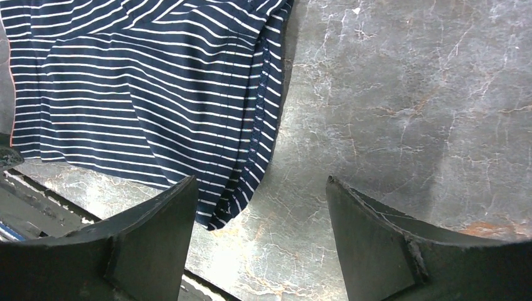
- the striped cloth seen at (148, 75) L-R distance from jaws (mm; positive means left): 73
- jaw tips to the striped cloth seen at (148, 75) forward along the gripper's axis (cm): 7
